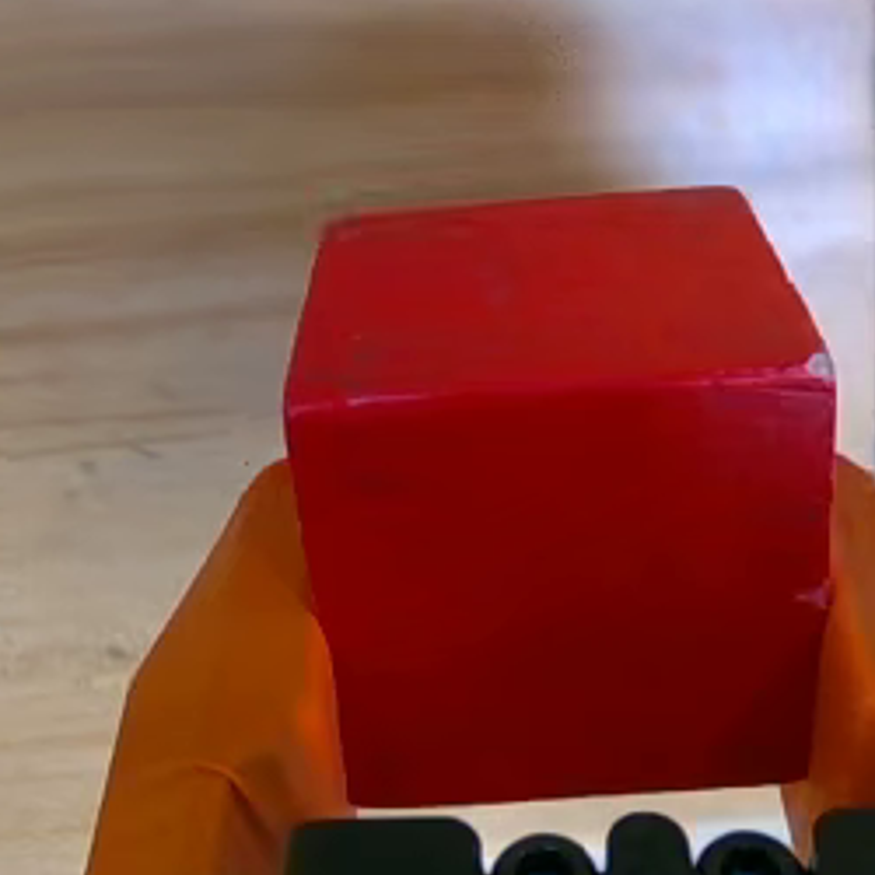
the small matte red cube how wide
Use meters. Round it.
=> 0.04
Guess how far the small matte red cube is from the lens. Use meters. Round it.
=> 0.10
